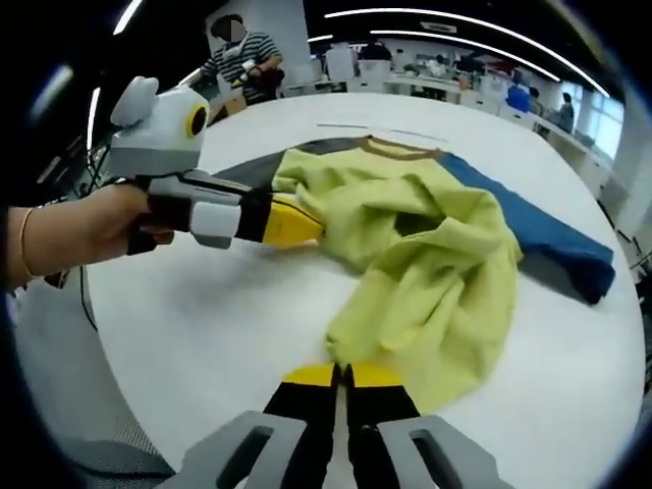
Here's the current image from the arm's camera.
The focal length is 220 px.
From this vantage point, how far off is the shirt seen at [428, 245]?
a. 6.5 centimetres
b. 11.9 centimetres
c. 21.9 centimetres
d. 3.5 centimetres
b. 11.9 centimetres
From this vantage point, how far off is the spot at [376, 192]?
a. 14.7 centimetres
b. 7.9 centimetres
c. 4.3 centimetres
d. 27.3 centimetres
a. 14.7 centimetres
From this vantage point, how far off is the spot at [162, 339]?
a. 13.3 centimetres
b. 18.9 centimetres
a. 13.3 centimetres
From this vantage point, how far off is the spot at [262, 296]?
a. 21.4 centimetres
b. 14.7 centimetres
b. 14.7 centimetres
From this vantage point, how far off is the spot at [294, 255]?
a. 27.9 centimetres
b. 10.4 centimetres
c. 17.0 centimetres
c. 17.0 centimetres
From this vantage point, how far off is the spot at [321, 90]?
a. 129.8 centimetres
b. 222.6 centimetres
b. 222.6 centimetres
